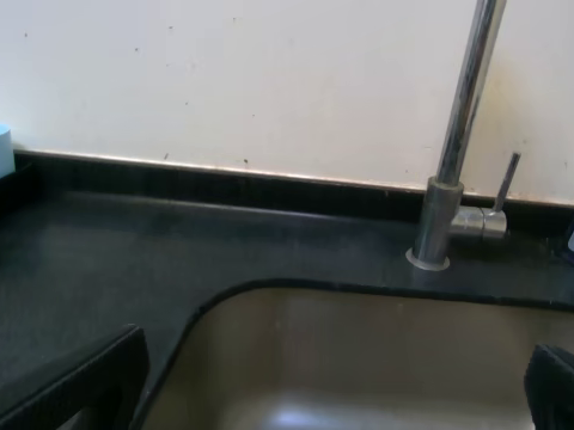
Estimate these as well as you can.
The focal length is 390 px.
[INFO] lateral move to align with the tall faucet: Right: 11.0 cm
[INFO] the tall faucet depth from viewpoint: 40.1 cm
